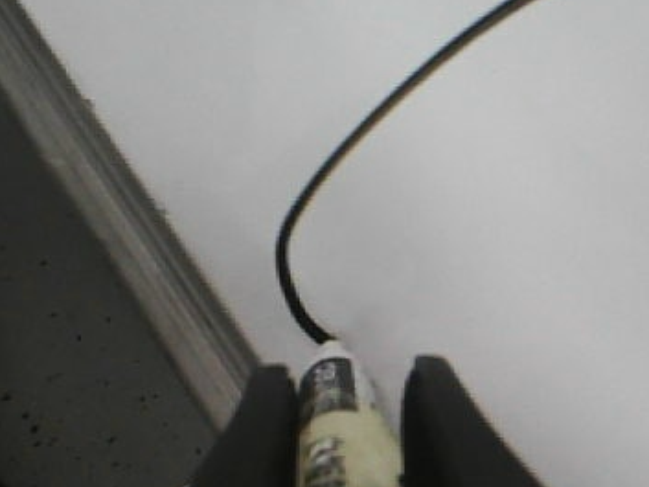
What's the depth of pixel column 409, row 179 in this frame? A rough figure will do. Approximately 19 centimetres.
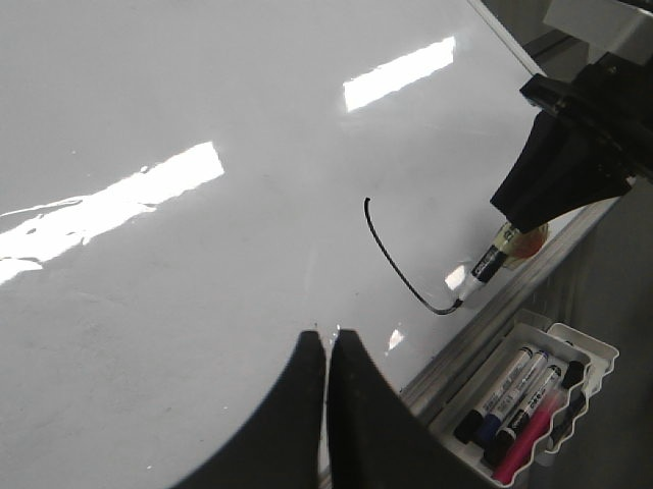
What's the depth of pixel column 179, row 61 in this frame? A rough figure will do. Approximately 36 centimetres.
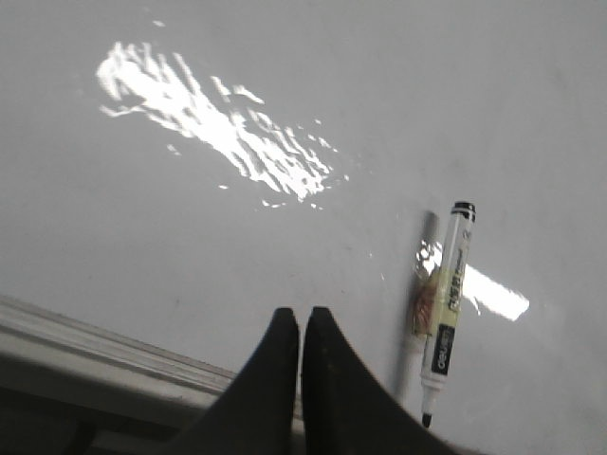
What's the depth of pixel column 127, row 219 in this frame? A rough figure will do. Approximately 19 centimetres.
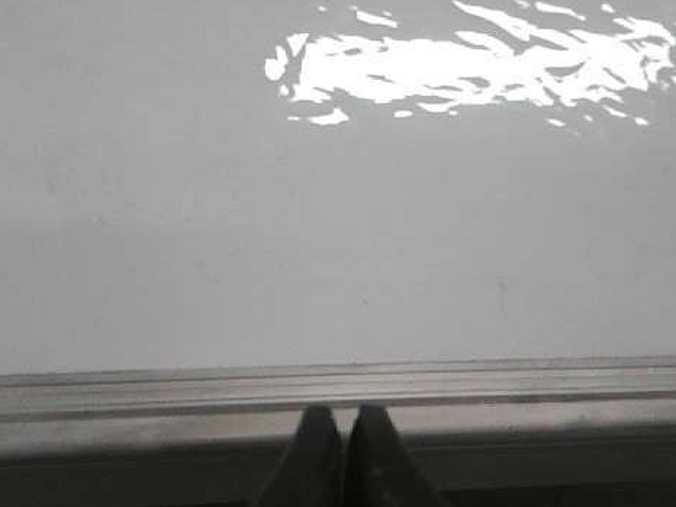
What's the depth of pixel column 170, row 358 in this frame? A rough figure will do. Approximately 17 centimetres.
